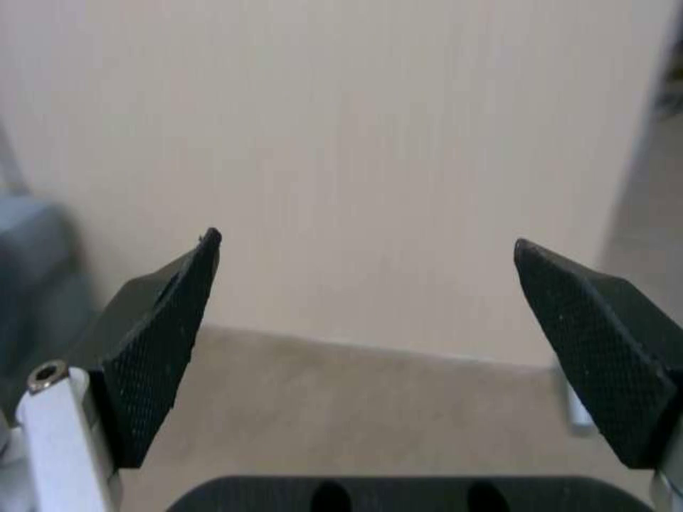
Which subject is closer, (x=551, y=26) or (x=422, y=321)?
(x=551, y=26)

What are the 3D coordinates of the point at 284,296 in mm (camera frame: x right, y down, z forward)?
(-149, 79, 894)

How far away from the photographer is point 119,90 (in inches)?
29.78

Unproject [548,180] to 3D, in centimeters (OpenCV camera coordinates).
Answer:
(39.1, -10.7, 65.9)

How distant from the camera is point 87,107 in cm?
78.8

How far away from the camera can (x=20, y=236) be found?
0.730 meters

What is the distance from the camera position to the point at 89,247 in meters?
0.847

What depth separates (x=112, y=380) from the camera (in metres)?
0.071

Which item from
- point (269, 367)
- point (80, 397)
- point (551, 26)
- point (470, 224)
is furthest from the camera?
point (269, 367)

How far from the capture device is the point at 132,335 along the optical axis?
7.8cm

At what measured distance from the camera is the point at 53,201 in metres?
0.861

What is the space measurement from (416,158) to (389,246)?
0.163 metres

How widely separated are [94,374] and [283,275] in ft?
2.643

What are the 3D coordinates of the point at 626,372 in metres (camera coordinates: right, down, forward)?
(0.065, 0.020, 0.078)

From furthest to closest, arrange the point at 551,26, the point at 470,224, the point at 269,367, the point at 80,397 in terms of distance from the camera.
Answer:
the point at 269,367, the point at 470,224, the point at 551,26, the point at 80,397

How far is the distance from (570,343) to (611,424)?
0.71 inches

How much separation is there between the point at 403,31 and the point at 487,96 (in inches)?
6.89

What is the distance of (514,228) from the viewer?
70.8 cm

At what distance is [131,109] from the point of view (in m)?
0.768

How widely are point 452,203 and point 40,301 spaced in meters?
0.875

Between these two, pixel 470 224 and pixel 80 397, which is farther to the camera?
pixel 470 224

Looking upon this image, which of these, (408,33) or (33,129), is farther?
(33,129)

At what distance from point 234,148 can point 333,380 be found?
458 mm
